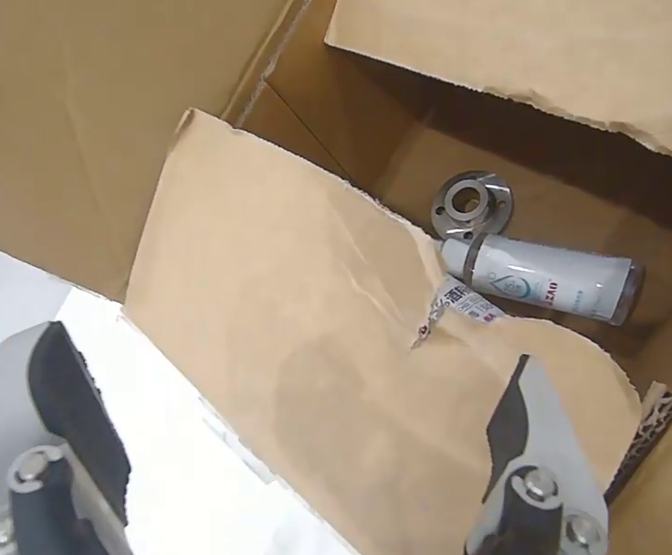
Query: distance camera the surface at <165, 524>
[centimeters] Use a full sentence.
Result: By my estimate, the surface at <165, 524> is 38.1 centimetres from the camera.
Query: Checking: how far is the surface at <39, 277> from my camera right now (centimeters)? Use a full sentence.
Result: The camera's distance to the surface at <39, 277> comes out to 154.8 centimetres.
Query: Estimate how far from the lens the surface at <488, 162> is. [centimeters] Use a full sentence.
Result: Relative to the camera, the surface at <488, 162> sits at a depth of 34.4 centimetres.
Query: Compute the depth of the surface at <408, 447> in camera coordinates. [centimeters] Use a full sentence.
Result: The estimated depth of the surface at <408, 447> from the camera is 15.9 centimetres.
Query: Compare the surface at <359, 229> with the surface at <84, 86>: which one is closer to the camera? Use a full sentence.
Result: Between the surface at <359, 229> and the surface at <84, 86>, the lens is nearest to the surface at <359, 229>.
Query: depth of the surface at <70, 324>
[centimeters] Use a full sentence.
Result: The distance between the lens and the surface at <70, 324> is 50.6 centimetres.
